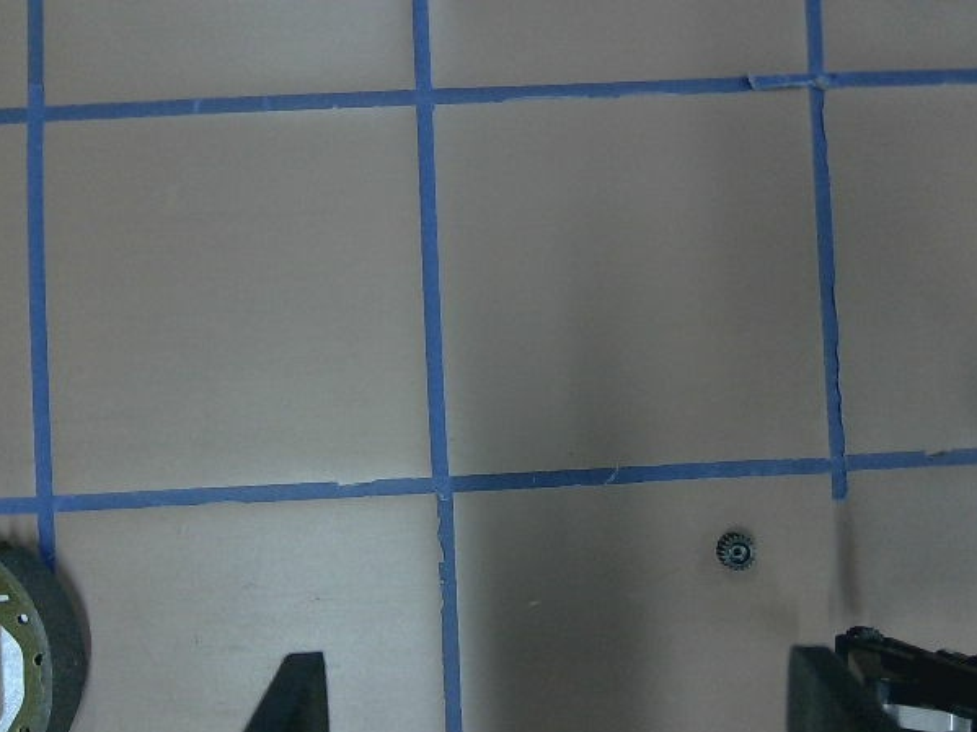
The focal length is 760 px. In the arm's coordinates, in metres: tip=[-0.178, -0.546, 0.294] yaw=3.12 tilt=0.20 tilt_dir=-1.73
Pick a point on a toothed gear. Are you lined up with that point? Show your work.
Toothed gear: at (734, 550)
Where the gripper would land: (506, 529)
Gap right in the image ~ 0.137 m
Gap up in the image ~ -0.015 m
Image right, in the arm's axes = (cos(yaw), sin(yaw)) = (cos(3.12), sin(3.12)) = (-1.000, 0.022)
Image up, in the arm's axes = (-sin(yaw), cos(yaw)) = (-0.022, -1.000)
Move = gap right * image right + gap up * image up = 0.137 * (-1.000, 0.022) + (-0.015) * (-0.022, -1.000) = (-0.137, 0.018) m
Goal = tip + move = (-0.178, -0.546) + (-0.137, 0.018) = (-0.315, -0.528) m
Length of the move = sqrt((-0.137)**2 + 0.018**2) = 0.138 m
Lined up (within 0.02 m)? 0.138 >= 0.02, so no
